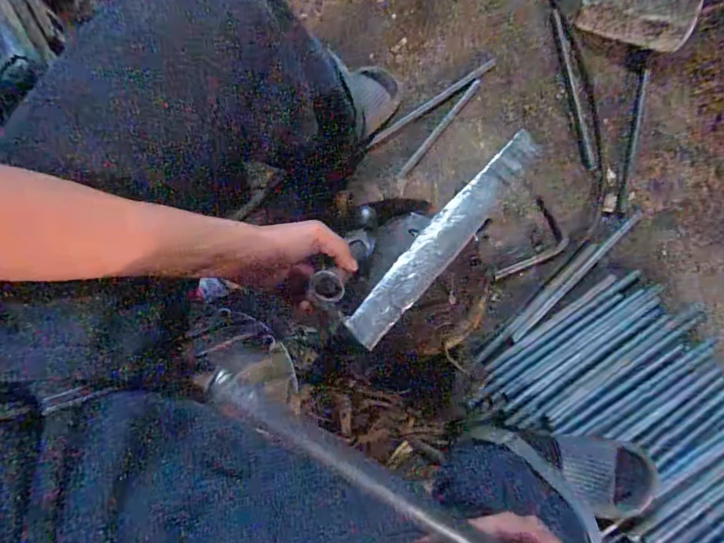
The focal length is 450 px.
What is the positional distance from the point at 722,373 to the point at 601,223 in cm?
30.7

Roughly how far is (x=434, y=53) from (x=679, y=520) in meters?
0.906

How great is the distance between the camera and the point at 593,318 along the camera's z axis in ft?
2.608

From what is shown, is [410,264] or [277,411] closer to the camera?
[277,411]

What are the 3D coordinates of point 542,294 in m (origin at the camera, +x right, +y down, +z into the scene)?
(0.324, 0.041, 0.808)

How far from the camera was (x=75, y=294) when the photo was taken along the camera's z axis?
1.125ft

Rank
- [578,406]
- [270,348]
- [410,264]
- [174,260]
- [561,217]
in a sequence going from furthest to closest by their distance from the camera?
[561,217] → [578,406] → [410,264] → [270,348] → [174,260]

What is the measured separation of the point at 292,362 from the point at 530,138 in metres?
0.677

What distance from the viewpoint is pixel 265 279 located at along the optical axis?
0.423 metres

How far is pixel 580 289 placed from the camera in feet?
2.654

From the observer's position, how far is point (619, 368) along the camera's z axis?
2.512 ft

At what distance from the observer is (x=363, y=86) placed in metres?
0.845

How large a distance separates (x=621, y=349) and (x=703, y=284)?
0.621ft

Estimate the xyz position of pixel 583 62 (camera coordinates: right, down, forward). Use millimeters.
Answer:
(446, -421, 902)

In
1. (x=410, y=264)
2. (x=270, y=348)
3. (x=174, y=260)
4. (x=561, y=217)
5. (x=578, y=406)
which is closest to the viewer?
(x=174, y=260)

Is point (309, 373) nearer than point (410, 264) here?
Yes

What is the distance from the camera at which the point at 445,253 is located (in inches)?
18.87

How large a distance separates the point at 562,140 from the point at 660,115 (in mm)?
197

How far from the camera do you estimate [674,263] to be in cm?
80.6

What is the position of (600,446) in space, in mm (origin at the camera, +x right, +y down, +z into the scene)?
(372, 273, 705)

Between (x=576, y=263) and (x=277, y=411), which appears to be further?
(x=576, y=263)

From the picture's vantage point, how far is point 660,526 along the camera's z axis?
0.672 meters

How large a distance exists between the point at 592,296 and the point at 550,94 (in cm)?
40.5
